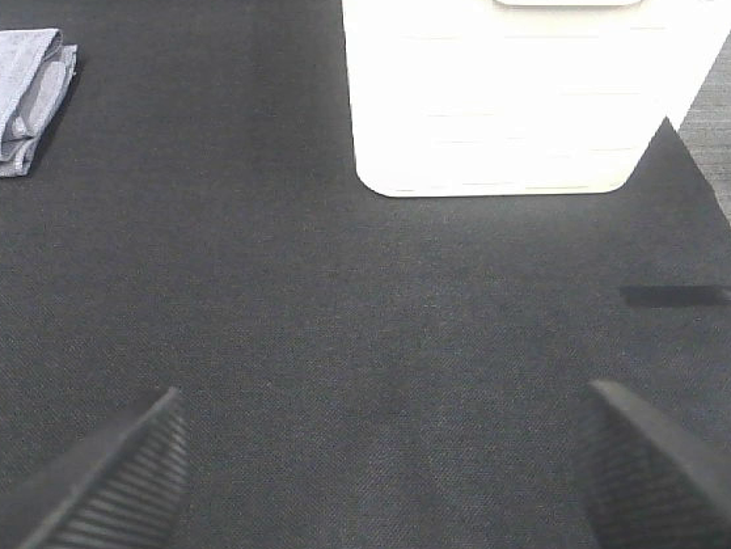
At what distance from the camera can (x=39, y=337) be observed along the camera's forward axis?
414 millimetres

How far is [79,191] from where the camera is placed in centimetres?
49.4

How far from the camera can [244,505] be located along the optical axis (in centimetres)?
35.6

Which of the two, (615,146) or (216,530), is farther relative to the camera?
(615,146)

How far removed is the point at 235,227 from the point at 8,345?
0.530 feet

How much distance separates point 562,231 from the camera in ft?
1.628

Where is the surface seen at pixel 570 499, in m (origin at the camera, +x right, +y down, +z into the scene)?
(0.114, 0.125, 0.368)

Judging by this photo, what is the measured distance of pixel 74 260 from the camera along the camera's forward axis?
454 mm

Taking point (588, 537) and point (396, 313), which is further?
point (396, 313)

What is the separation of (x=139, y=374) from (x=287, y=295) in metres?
0.104

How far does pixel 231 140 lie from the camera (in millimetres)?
540

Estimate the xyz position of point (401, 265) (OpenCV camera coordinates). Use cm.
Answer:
(2.6, -0.7, 46.6)

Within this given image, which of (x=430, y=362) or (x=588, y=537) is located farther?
(x=430, y=362)

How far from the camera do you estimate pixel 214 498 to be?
0.358 metres

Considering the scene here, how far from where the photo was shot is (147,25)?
639 mm

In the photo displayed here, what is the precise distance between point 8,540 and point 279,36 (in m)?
0.626

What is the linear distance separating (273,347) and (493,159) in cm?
21.1

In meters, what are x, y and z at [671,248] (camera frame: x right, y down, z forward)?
(0.230, -0.020, 0.492)

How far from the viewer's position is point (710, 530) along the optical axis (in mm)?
79

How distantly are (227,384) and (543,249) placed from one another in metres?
0.246

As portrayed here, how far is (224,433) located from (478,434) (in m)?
0.148
